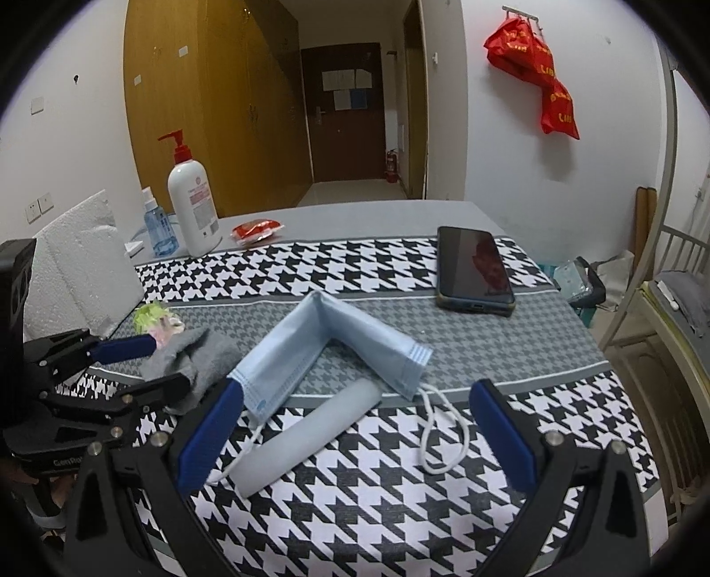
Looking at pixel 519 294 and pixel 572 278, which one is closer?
pixel 519 294

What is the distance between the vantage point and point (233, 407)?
3.81 inches

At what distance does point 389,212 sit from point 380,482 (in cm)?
39.5

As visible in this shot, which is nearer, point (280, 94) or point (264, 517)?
point (264, 517)

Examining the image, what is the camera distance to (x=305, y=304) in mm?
181

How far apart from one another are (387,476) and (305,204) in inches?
120.41

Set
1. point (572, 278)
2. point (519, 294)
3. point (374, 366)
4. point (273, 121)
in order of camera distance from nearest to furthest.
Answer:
1. point (374, 366)
2. point (519, 294)
3. point (572, 278)
4. point (273, 121)

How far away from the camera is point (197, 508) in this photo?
0.354 ft

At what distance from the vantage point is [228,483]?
0.125 m

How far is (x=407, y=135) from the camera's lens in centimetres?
239.4

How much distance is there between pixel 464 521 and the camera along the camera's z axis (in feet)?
0.334

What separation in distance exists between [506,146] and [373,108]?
275.5 cm

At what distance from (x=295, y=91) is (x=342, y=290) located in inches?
136.25

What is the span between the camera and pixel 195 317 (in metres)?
0.253

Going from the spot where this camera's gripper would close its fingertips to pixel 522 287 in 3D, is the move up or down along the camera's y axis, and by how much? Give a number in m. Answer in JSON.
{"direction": "up", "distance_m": 0.053}

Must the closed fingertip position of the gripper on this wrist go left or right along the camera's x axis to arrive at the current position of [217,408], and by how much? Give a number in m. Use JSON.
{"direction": "left", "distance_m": 0.052}

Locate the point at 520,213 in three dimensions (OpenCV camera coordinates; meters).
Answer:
(0.856, -0.460, 1.174)

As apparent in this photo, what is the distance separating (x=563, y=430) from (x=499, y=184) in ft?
4.258

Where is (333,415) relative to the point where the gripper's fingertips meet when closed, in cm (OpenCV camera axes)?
(-1.4, 3.2, 2.5)

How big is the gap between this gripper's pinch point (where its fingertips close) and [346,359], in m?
0.074

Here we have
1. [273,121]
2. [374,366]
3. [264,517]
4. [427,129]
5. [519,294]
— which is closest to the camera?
[264,517]

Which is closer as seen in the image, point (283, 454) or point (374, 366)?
point (283, 454)

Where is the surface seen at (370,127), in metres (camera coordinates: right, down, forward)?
(0.205, -2.368, 3.132)

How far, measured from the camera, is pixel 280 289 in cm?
28.0

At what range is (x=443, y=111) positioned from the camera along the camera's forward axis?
1.219 m

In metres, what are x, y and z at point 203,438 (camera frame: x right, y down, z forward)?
(-0.050, 0.045, 0.071)

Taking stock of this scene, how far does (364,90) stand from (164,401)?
391.5cm
